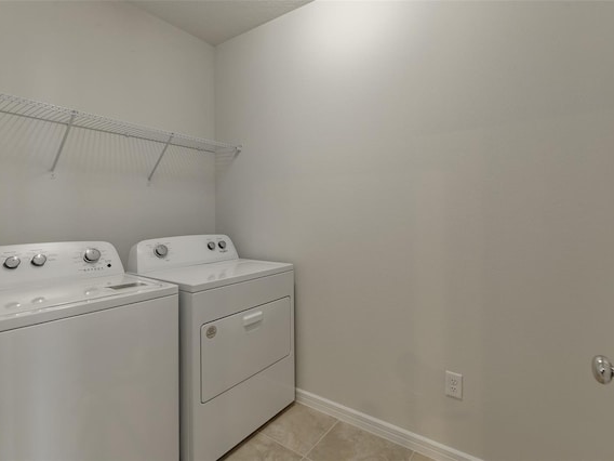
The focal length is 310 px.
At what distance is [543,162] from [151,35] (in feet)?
7.54

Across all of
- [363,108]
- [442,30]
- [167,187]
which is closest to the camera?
[442,30]

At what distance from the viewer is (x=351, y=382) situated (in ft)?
5.73

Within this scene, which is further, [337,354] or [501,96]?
[337,354]

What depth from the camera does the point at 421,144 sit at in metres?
1.49

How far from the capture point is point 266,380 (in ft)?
5.69

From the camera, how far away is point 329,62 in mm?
1780

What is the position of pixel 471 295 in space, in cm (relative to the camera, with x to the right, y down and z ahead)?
(74, 29, 137)

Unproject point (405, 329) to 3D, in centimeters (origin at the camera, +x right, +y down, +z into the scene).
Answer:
(50, 50, 156)

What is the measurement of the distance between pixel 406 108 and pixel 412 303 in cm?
96

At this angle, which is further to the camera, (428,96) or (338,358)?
(338,358)

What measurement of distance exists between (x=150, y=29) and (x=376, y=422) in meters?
2.68

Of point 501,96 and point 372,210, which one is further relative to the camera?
point 372,210

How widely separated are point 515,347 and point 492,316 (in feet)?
0.48

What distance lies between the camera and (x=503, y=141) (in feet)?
4.23

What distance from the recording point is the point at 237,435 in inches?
61.7

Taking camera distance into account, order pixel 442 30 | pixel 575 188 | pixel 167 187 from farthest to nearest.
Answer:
1. pixel 167 187
2. pixel 442 30
3. pixel 575 188

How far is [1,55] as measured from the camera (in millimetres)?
1482

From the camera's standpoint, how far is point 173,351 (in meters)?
1.36

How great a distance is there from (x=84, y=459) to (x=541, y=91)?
2154mm

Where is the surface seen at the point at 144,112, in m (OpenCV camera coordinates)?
(-1.01, -0.74, 2.00)

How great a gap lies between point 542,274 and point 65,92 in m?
2.40

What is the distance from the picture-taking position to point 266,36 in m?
2.07
